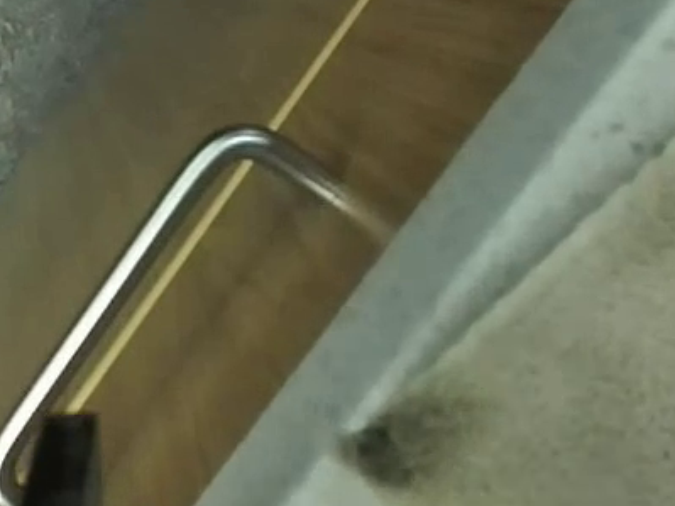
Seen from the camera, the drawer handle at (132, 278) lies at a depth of 28cm.
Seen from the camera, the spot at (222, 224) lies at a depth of 34cm.
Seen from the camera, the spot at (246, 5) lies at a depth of 51cm.
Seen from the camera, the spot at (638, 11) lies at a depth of 18cm.
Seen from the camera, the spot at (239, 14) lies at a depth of 51cm.
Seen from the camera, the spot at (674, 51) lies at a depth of 17cm.
